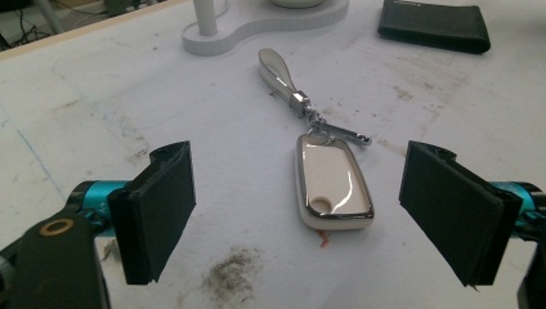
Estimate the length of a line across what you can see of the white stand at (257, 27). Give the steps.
Physical size ≈ 15.2 cm
Endpoints: (187, 27), (318, 27)
Size in the image = 318 - 187 = 131 px
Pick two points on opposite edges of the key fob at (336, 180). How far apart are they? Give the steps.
Physical size ≈ 4.0 cm
Endpoints: (296, 183), (363, 179)
Size in the image = √((363 - 296)² + (183 - 179)²) = 67 px
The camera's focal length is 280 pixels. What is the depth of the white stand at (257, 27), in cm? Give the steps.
Depth = focal length × physical size / size in the image = 280 × 15.2 / 131 = 32.5 cm
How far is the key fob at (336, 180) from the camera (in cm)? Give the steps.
Depth = focal length × physical size / size in the image = 280 × 4.0 / 67 = 16.7 cm
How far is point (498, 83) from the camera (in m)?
0.26
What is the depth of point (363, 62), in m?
0.28
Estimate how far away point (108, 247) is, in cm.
15.1
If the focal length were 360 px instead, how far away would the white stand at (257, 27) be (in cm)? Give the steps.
Depth = focal length × physical size / size in the image = 360 × 15.2 / 131 = 41.8 cm
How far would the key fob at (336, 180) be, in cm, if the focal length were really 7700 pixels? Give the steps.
Depth = focal length × physical size / size in the image = 7700 × 4.0 / 67 = 459.7 cm
